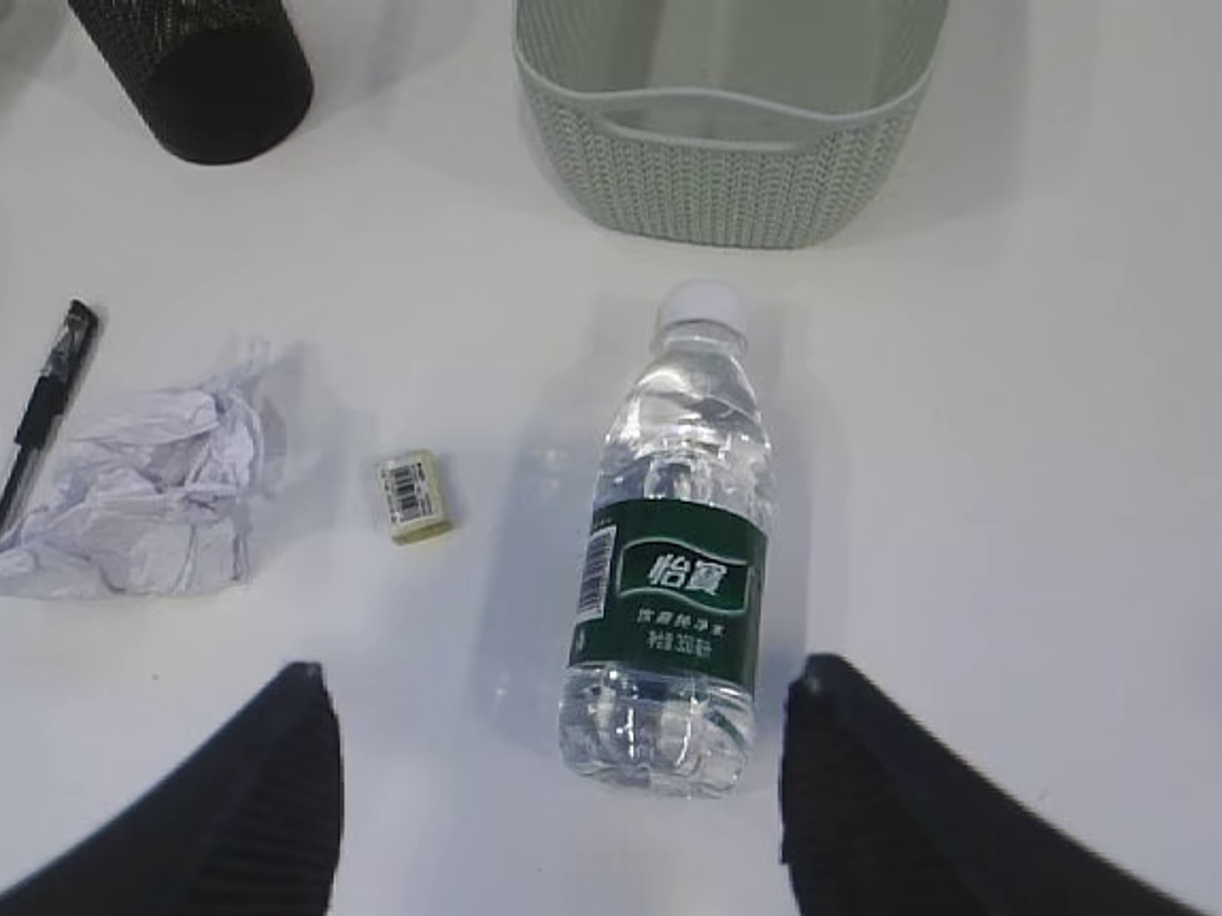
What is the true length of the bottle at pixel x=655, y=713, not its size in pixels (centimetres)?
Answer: 17.8 centimetres
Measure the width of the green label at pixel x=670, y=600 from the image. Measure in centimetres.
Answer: 5.6 centimetres
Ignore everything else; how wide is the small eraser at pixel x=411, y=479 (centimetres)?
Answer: 2.2 centimetres
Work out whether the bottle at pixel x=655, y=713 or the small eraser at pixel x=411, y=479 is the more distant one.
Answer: the small eraser
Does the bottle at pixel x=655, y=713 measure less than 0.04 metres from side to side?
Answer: no
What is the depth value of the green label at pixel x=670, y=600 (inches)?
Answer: 12.4 inches
